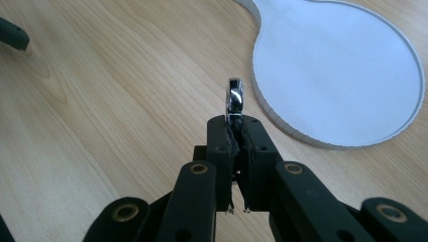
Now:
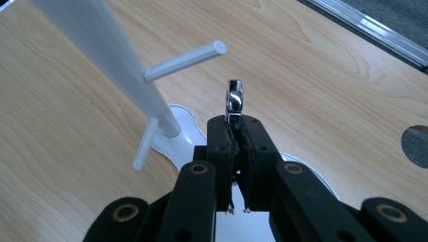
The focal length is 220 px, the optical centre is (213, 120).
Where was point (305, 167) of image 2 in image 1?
on the gripper
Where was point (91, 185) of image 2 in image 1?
[168, 16]
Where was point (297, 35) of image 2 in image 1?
out of view
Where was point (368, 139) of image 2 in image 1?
out of view
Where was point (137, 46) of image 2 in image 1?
out of view
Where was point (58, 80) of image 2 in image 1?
out of view
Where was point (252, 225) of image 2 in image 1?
[324, 57]
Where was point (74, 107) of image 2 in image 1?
out of view
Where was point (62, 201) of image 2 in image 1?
[139, 25]
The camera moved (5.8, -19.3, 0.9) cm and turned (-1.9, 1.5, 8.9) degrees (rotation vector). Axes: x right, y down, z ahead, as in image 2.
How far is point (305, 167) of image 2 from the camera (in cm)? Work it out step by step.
Same point in image 1: it moves with the camera, so can't triangulate
Depth by eye ≈ 7.3 cm
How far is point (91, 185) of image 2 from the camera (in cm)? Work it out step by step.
Same point in image 1: (168, 16)
Lens distortion: small
Without the rotation = (168, 16) rotated by (1.9, -1.5, -8.9) degrees = (145, 15)
Disparity in y = 15 − 185 = -170 px
Pixels from centre = 15 − 120 = -105 px
Depth = (focal length × move down − pixels from centre × move ahead) ÷ disparity = (220 × (-19.3) − (-105) × 0.9) ÷ (-170) = (-4246 − (-94.5)) ÷ (-170) = -4151.5 ÷ (-170) = 24.4 cm
